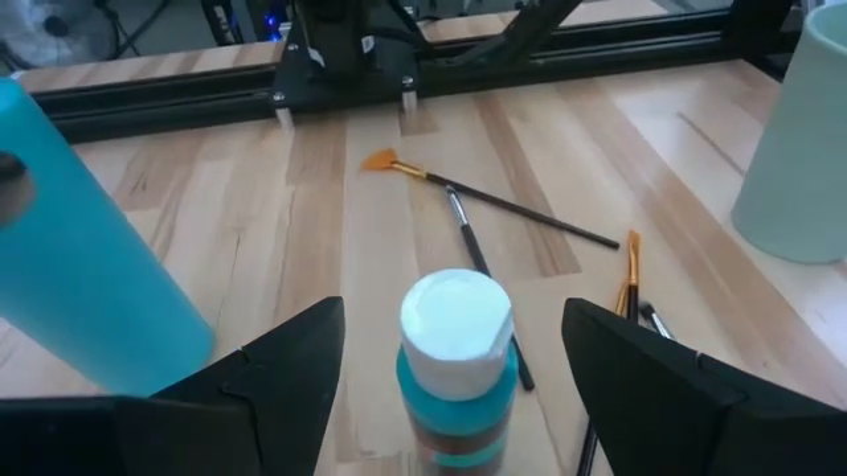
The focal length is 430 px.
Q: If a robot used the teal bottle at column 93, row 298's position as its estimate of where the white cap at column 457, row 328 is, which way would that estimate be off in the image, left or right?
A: left
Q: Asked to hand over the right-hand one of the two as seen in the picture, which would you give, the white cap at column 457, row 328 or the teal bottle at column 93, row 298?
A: the white cap
